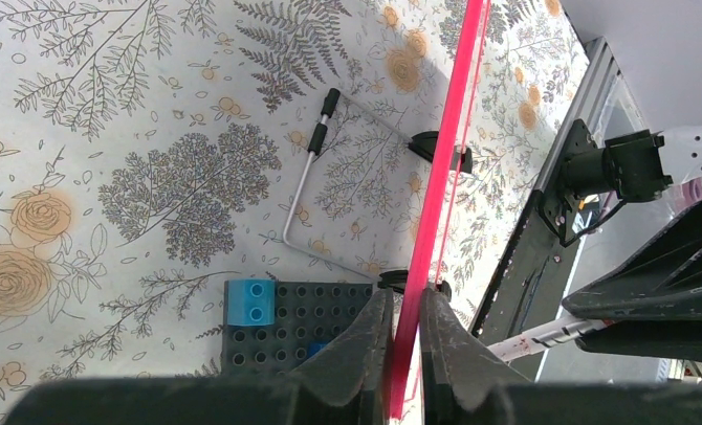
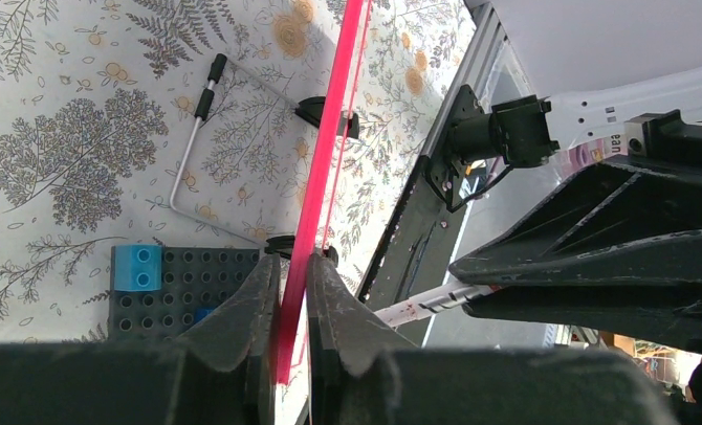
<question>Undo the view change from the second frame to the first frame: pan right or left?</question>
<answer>right</answer>
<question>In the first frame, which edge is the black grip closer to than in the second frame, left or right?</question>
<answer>right</answer>
